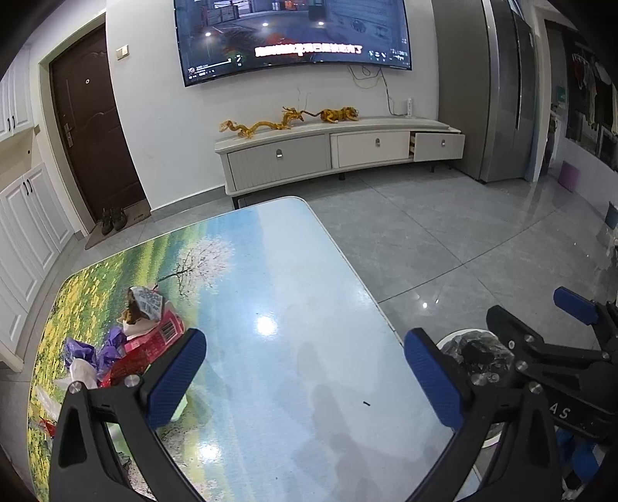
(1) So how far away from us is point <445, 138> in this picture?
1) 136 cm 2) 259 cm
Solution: 1) 136 cm
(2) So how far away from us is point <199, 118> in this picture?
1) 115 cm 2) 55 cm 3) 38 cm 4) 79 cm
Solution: 1) 115 cm
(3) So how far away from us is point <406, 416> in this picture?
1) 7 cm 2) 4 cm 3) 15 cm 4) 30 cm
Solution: 3) 15 cm
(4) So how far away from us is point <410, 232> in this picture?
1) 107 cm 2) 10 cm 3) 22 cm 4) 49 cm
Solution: 1) 107 cm
